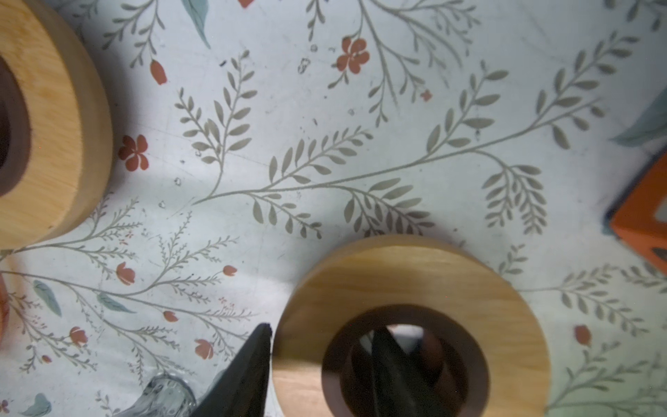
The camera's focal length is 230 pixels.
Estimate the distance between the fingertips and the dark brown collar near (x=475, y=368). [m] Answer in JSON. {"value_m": 0.057}
